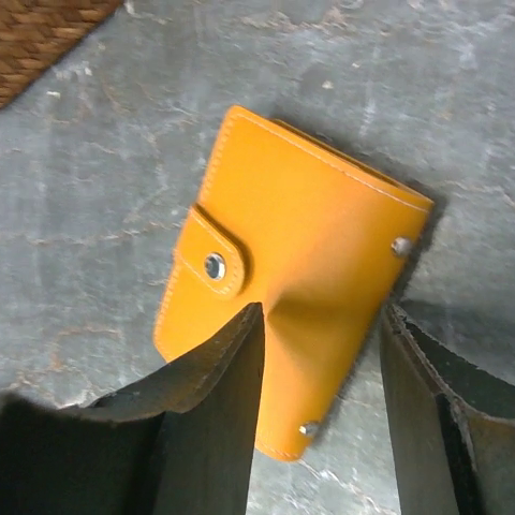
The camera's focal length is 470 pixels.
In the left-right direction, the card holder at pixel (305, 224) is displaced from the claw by 0.5 centimeters left.
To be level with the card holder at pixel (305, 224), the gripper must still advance 2.0 centimeters.
